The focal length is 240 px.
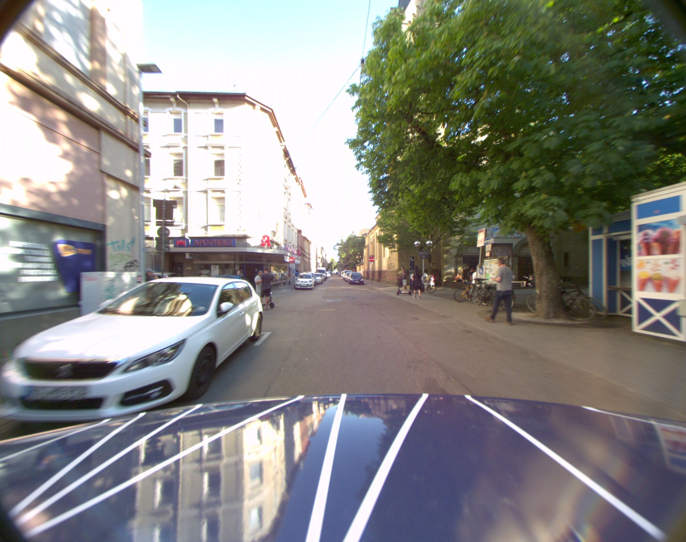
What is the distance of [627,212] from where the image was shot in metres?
5.89

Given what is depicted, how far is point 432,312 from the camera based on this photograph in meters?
9.64

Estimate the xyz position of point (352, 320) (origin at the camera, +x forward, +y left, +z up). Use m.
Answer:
(8.33, -0.30, -1.61)

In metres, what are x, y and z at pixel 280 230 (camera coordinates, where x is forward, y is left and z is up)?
(24.32, 6.49, 4.31)

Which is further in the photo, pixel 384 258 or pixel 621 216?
pixel 384 258

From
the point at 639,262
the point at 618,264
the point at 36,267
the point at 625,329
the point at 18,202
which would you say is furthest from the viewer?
the point at 618,264

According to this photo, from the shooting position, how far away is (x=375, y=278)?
39.2 m

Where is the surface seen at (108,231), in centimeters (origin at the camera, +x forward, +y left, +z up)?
(603, 592, 104)

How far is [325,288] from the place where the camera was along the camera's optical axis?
80.6ft

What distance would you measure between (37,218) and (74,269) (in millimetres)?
1202

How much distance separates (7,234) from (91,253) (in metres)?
1.43

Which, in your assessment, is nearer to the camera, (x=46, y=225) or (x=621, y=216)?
(x=46, y=225)

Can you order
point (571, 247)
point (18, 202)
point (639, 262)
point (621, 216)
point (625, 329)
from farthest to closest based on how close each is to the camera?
point (571, 247)
point (625, 329)
point (621, 216)
point (639, 262)
point (18, 202)

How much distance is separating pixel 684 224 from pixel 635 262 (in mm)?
989

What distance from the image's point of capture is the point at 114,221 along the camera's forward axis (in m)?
6.22

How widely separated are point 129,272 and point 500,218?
34.5 ft

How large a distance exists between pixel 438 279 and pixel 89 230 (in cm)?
2410

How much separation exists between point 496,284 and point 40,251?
10427 mm

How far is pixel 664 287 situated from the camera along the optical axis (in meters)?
4.72

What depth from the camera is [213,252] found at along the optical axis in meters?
17.1

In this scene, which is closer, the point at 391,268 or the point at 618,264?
the point at 618,264

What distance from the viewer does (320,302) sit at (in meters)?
12.9

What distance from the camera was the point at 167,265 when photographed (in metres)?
18.6
